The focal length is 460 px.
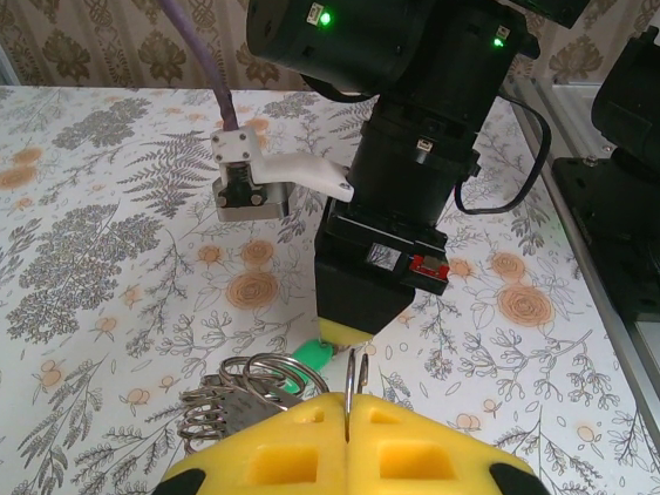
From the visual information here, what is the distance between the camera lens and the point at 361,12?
0.574 feet

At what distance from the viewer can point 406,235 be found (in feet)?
0.718

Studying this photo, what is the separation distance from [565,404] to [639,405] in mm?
45

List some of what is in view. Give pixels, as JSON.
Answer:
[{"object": "keyring", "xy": [351, 374]}]

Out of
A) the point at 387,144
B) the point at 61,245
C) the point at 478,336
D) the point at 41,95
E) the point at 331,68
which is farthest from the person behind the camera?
the point at 41,95

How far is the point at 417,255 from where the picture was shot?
22.0 cm

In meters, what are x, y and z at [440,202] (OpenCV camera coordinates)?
(0.056, -0.023, 0.232)

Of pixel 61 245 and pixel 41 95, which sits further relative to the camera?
pixel 41 95

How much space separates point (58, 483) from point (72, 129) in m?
0.425

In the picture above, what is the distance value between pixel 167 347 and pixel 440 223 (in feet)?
0.798

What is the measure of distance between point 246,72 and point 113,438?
0.522m

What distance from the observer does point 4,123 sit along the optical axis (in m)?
0.555

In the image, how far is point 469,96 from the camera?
20.0 cm

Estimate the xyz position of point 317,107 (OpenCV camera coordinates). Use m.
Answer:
(-0.016, -0.173, 0.566)

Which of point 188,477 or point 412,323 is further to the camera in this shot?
point 412,323

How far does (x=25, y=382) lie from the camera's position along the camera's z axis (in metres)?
0.295

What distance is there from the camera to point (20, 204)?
43.5 centimetres

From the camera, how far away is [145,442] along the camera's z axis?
0.264 metres
